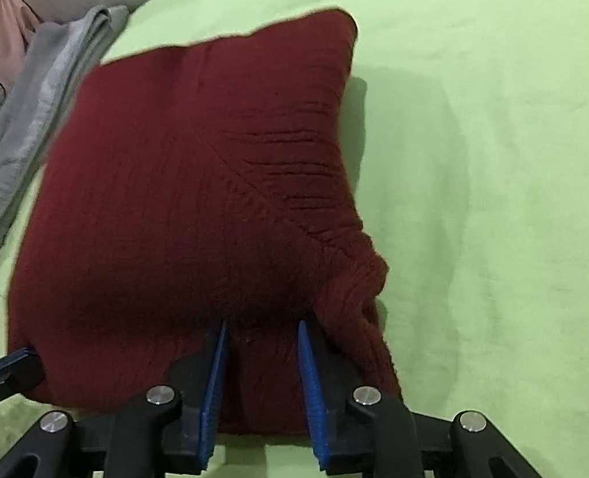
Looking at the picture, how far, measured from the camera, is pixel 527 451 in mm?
82

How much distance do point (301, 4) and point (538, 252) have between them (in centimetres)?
28.6

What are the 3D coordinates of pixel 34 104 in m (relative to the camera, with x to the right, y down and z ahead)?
(-0.438, -0.234, 0.456)

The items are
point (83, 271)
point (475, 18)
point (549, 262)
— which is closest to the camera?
point (549, 262)

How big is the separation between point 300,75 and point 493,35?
0.461ft

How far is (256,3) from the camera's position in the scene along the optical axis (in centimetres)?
30.6

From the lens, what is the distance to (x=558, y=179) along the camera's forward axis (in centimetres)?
12.1

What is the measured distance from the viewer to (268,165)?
5.07 inches

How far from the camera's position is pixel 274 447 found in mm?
123

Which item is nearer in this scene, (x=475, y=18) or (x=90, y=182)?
(x=90, y=182)

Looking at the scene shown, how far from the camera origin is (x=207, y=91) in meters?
0.170

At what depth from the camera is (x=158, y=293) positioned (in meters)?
0.128

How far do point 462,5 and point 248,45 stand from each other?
16.5 centimetres

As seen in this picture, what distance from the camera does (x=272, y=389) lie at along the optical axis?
0.377ft

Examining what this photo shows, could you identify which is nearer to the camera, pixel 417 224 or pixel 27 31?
pixel 417 224

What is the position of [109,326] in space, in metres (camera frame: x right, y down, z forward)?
(-0.079, 0.038, 0.135)

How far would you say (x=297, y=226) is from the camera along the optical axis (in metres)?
0.117

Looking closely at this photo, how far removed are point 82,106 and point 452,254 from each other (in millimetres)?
244

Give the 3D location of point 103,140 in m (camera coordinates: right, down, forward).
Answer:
(-0.105, -0.055, 0.171)

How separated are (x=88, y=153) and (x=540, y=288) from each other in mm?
224

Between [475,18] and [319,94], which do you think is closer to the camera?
[319,94]

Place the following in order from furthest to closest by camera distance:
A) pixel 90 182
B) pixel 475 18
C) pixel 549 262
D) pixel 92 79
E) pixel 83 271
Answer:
1. pixel 92 79
2. pixel 475 18
3. pixel 90 182
4. pixel 83 271
5. pixel 549 262

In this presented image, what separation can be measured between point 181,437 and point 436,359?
9.4cm
